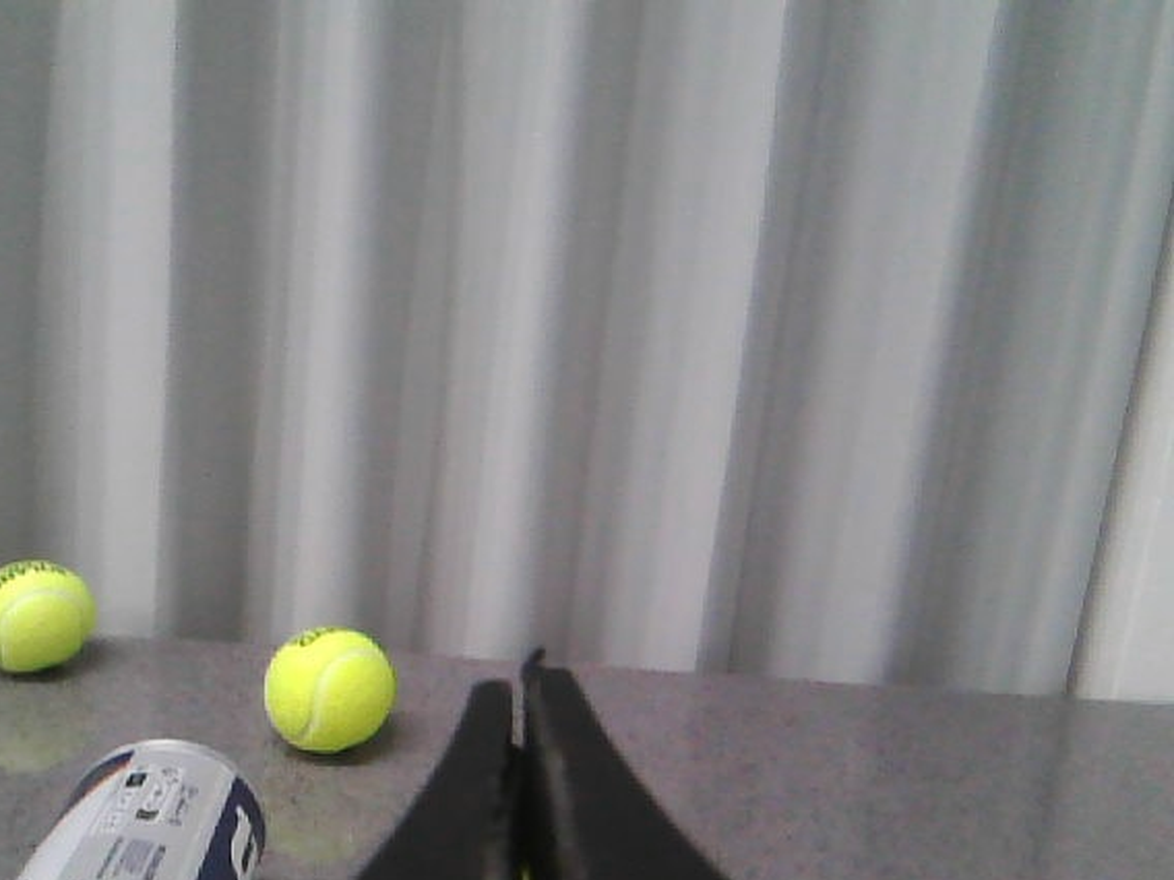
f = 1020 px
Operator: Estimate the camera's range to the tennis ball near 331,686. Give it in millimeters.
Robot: about 529 mm
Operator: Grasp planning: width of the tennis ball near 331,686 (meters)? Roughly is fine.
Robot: about 0.07 m
